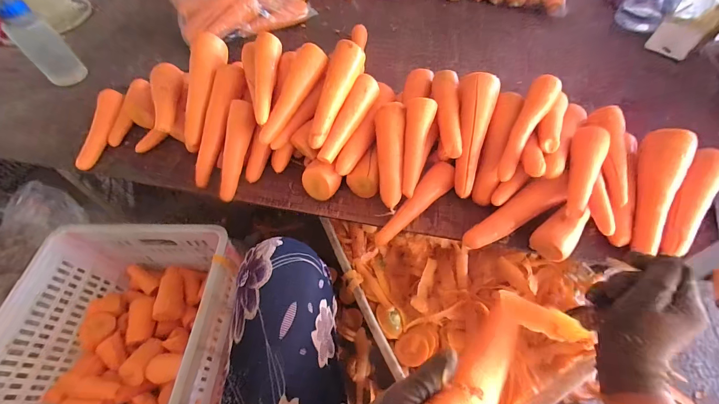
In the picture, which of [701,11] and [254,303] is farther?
[701,11]

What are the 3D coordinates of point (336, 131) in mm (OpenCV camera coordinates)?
(-38, -114, 504)

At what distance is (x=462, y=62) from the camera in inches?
29.08

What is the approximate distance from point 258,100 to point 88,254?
0.515 meters

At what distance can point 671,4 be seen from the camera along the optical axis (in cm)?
78.7

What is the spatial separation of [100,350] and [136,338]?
0.065m

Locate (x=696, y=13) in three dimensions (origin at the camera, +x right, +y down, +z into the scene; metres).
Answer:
(0.740, -0.414, 0.679)

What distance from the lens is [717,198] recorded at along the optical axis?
0.487 meters

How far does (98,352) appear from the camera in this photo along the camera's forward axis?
60.6 centimetres

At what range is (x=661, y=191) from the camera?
458mm

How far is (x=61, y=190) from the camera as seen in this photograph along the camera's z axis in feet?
2.789

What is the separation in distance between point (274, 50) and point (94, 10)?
84.5 cm

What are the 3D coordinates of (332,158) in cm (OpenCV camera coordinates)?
(-4.2, -6.9, 49.5)

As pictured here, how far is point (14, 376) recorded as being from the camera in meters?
0.532

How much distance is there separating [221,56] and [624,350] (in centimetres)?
72.6

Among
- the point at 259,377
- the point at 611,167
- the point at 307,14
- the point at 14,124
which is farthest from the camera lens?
the point at 307,14

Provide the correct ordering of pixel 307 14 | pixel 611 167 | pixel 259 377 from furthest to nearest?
1. pixel 307 14
2. pixel 611 167
3. pixel 259 377

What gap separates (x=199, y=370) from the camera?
509mm

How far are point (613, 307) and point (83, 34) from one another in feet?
4.278

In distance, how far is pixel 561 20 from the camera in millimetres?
835

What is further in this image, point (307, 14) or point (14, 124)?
point (307, 14)

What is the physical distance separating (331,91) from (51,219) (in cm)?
92.0

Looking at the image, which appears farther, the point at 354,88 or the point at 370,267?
the point at 370,267
